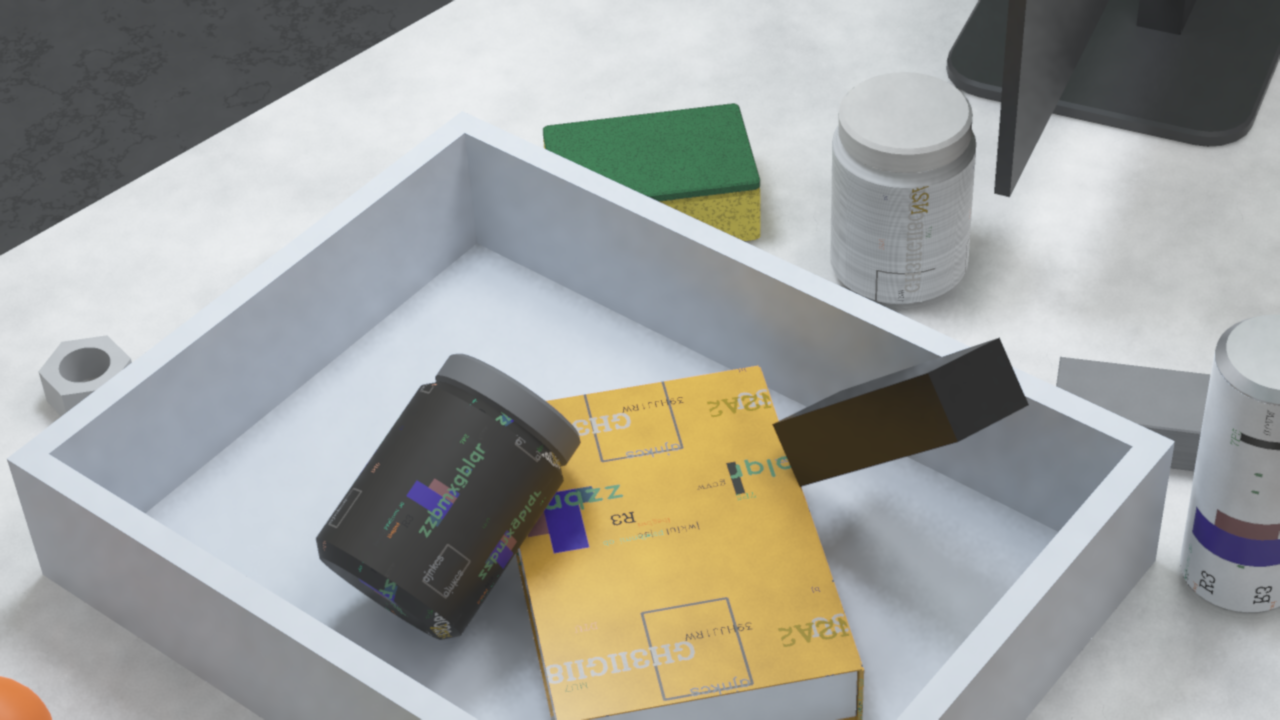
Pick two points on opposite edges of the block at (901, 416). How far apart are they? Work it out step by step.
Physical span ≈ 3.4 cm
Edges: (887, 375), (914, 454)
Span in pixels = √((914 - 887)² + (454 - 375)²) = 83 px
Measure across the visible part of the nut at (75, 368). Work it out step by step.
Physical span ≈ 4.2 cm
Edges: (44, 392), (112, 340)
Span in pixels = √((112 - 44)² + (392 - 340)²) = 86 px
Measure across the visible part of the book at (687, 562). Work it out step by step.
Physical span ≈ 12.9 cm
Edges: (523, 589), (819, 541)
Span in pixels = √((819 - 523)² + (589 - 541)²) = 300 px
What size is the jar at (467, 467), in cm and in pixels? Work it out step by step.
Physical span ≈ 10.9 cm
Edges: (377, 602), (522, 385)
Span in pixels = √((522 - 377)² + (602 - 385)²) = 261 px
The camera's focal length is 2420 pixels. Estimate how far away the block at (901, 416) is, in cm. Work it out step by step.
Depth = focal length × physical span / span in pixels = 2420 × 3.4 / 83 = 99.1 cm
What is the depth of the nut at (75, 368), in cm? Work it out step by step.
Depth = focal length × physical span / span in pixels = 2420 × 4.2 / 86 = 118.2 cm
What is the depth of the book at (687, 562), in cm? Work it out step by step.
Depth = focal length × physical span / span in pixels = 2420 × 12.9 / 300 = 104.1 cm
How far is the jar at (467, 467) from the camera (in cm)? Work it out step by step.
Depth = focal length × physical span / span in pixels = 2420 × 10.9 / 261 = 101.1 cm
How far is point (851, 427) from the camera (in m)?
1.02
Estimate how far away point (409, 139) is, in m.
1.32
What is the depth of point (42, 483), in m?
1.03
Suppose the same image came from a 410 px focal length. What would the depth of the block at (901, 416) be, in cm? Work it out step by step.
Depth = focal length × physical span / span in pixels = 410 × 3.4 / 83 = 16.8 cm
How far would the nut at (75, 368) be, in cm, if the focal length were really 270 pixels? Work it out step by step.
Depth = focal length × physical span / span in pixels = 270 × 4.2 / 86 = 13.2 cm
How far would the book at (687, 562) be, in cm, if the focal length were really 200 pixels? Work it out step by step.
Depth = focal length × physical span / span in pixels = 200 × 12.9 / 300 = 8.6 cm
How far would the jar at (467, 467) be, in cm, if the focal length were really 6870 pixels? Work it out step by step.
Depth = focal length × physical span / span in pixels = 6870 × 10.9 / 261 = 286.9 cm
